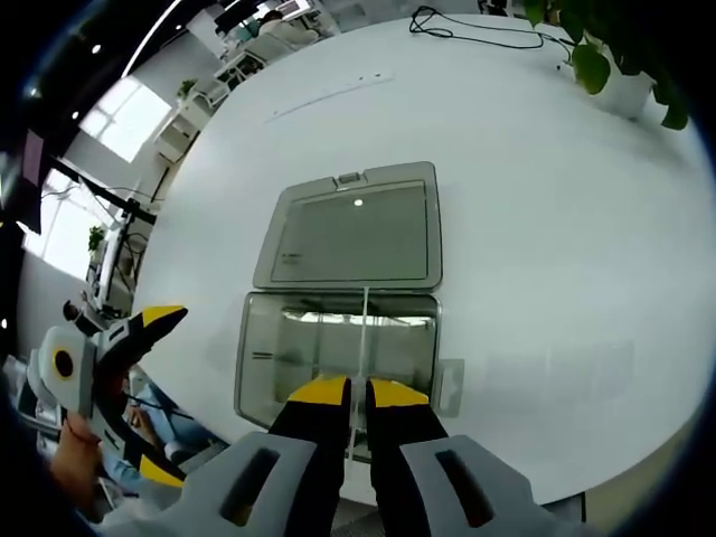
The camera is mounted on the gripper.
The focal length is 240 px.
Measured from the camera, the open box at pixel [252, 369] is 7 inches away.
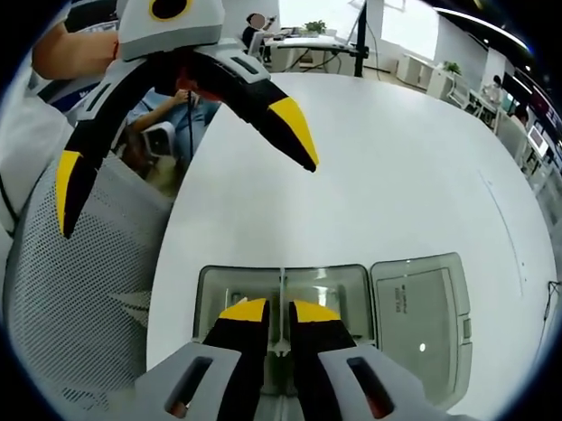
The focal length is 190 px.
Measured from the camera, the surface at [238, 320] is 3 inches away.
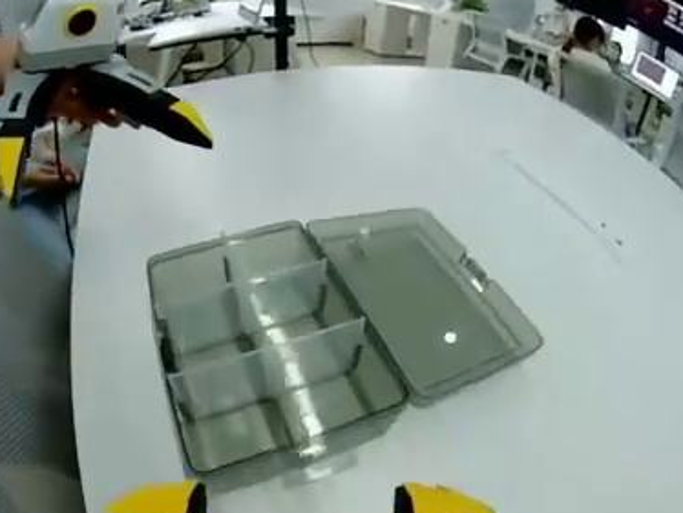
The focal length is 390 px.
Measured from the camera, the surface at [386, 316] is 10 inches away.
